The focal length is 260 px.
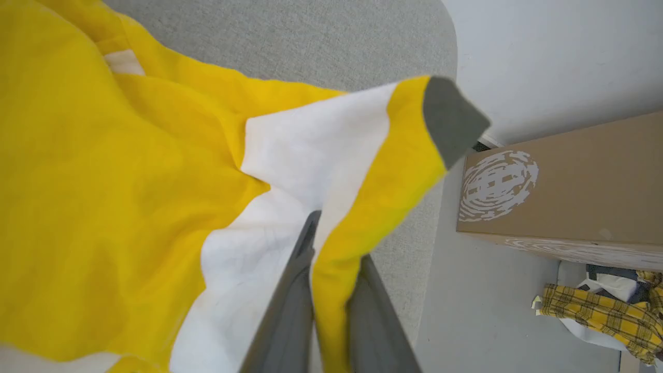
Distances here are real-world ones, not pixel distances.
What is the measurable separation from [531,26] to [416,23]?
0.964 feet

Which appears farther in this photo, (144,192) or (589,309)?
(589,309)

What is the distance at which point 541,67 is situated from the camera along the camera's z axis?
469 mm

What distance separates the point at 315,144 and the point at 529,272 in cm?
102.2

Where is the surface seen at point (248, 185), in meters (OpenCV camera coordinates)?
(-0.036, 0.000, 0.113)

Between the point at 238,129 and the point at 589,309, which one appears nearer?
the point at 238,129

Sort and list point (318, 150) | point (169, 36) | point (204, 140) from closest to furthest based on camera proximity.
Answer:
point (318, 150)
point (204, 140)
point (169, 36)

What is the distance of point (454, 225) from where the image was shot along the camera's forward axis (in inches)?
27.96

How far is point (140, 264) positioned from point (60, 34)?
0.296ft

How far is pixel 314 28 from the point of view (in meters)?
0.189

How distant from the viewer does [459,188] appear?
0.734 metres

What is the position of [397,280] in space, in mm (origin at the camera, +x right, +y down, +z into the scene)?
(54, 76, 202)

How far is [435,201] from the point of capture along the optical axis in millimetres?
239

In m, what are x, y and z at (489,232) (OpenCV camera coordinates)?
(0.403, 0.118, 0.638)

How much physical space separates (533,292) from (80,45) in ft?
3.692

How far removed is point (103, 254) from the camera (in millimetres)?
95

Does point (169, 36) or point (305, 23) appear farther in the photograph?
point (305, 23)

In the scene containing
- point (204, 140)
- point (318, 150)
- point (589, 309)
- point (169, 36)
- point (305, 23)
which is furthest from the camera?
point (589, 309)

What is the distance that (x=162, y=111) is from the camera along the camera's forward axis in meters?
0.102

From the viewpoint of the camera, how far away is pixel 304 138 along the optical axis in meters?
0.088

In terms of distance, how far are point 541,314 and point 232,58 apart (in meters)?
1.132

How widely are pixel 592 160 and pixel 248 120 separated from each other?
0.693 meters

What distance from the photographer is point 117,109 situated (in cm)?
9.0
